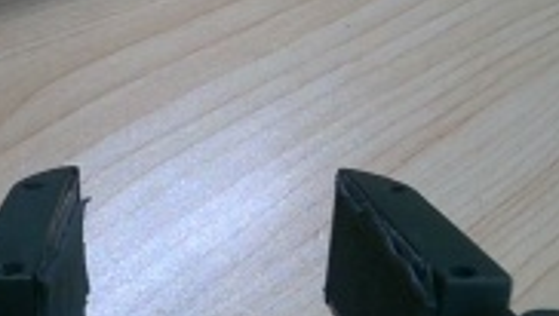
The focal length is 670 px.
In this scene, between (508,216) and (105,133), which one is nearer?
(105,133)

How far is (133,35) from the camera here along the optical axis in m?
0.197

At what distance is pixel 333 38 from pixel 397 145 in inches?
1.70

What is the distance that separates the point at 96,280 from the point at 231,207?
1.66 inches

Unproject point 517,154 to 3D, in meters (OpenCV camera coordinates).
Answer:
(0.073, 0.000, 0.225)

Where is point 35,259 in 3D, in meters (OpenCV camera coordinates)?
(-0.030, 0.012, 0.077)

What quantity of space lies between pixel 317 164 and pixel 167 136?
1.71 inches

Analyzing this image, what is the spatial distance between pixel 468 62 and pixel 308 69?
0.062m

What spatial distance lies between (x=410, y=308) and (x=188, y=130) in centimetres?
11.0

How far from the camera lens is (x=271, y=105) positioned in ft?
0.656

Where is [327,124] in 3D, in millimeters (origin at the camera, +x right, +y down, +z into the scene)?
(13, -9, 203)

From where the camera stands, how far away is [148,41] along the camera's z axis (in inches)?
7.79

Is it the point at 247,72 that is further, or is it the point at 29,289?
the point at 247,72

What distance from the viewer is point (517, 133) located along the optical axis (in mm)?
231

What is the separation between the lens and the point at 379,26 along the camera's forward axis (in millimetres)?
239

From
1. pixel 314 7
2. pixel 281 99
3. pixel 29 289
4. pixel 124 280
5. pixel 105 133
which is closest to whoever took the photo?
pixel 29 289

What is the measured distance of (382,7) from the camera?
24.5 cm

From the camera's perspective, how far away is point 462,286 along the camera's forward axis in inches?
3.17

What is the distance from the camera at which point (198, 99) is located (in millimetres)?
191

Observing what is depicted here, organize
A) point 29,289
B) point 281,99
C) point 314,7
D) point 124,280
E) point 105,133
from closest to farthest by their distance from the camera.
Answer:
point 29,289 < point 124,280 < point 105,133 < point 281,99 < point 314,7

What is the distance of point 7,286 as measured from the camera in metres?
0.073

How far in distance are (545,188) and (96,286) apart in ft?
0.470

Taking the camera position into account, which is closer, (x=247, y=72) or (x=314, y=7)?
(x=247, y=72)
